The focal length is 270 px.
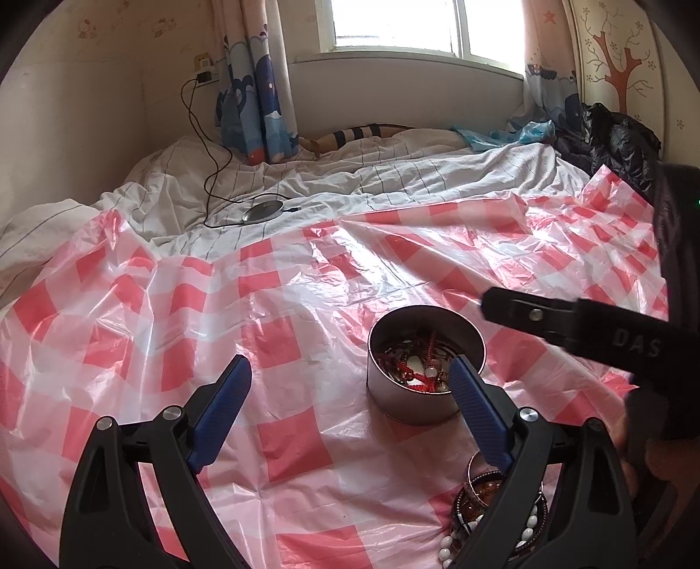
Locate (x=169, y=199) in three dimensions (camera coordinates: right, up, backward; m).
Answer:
(-0.446, 0.214, -0.547)

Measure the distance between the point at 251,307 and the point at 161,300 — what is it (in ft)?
0.497

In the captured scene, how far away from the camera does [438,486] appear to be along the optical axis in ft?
0.492

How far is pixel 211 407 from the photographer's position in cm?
7.8

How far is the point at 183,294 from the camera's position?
325 millimetres

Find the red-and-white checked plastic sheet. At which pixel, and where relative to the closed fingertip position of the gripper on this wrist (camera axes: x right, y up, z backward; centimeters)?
[280, 315], offset (-7.4, 0.0, -16.2)

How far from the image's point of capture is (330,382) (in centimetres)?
23.4

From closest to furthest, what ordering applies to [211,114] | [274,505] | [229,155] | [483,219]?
[274,505], [483,219], [229,155], [211,114]

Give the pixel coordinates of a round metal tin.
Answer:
(420,385)

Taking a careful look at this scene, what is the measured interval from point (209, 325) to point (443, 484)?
29.1 centimetres

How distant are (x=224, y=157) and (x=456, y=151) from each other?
30.61 inches

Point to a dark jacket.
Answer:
(621, 140)

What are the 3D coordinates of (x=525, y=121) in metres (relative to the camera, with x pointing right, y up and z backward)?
(0.858, 0.788, -0.913)

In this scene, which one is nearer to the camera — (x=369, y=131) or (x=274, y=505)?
(x=274, y=505)

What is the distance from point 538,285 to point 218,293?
1.434ft

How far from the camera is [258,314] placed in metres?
0.294

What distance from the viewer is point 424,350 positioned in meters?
0.254

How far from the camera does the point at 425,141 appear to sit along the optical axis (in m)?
0.873

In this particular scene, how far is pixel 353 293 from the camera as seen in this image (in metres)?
0.333

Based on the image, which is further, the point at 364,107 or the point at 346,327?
the point at 364,107
